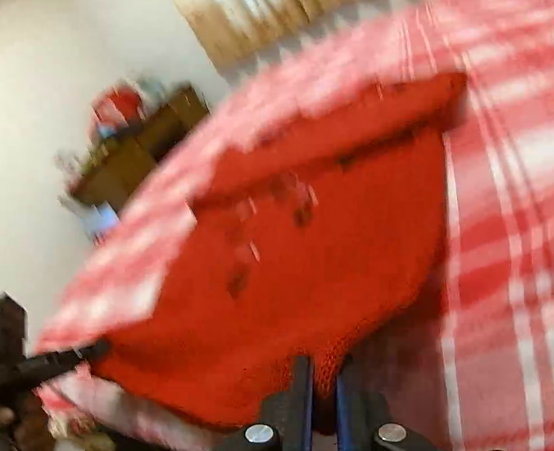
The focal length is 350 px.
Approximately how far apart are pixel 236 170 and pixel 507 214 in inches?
15.56

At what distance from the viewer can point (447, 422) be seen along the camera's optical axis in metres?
0.124

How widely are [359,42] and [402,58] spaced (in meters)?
0.449

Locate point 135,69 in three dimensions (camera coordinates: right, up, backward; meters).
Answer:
(-1.265, 1.396, -2.654)

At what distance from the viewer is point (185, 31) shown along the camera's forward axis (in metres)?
2.324

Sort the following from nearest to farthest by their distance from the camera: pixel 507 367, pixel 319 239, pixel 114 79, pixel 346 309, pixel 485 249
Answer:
pixel 507 367, pixel 485 249, pixel 346 309, pixel 319 239, pixel 114 79

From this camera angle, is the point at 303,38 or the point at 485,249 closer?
the point at 485,249

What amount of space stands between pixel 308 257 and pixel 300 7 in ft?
7.277

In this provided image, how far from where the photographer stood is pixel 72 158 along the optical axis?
2.047 metres

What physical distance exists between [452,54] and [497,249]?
45.3 cm

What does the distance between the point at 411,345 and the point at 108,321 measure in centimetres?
47.1

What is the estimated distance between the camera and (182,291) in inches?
15.05

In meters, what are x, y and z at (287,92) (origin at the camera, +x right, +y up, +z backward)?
(0.021, 0.349, -0.864)

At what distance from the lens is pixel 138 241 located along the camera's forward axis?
2.176 ft

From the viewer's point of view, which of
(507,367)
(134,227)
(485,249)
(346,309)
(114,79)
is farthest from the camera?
(114,79)

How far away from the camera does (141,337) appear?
32.9 centimetres

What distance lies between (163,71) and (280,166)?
269.5 cm

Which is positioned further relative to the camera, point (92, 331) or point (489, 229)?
point (92, 331)

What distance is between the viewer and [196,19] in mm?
2200

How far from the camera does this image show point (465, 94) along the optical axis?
348mm

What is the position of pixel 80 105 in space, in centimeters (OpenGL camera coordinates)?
(-155.1, 97.8, -229.0)

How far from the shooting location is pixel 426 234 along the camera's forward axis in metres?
0.210

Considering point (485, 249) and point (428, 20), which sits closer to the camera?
point (485, 249)
